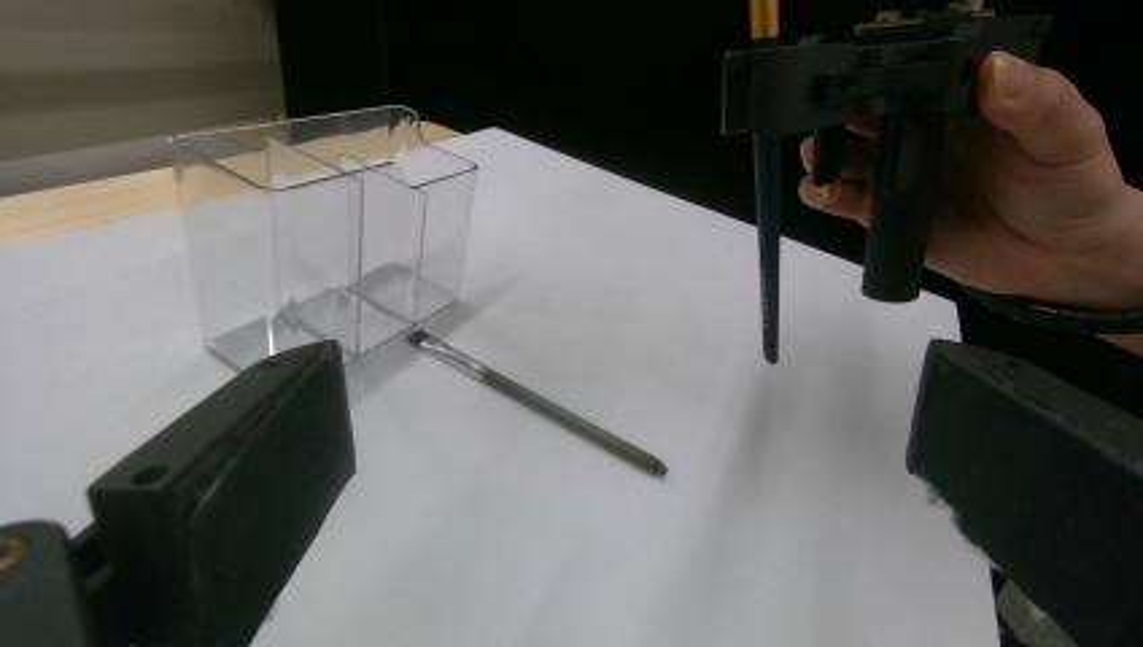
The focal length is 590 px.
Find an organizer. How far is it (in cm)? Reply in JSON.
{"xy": [327, 203], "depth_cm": 22.9}
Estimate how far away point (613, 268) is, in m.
0.433
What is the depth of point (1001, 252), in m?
0.252
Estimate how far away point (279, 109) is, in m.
1.687
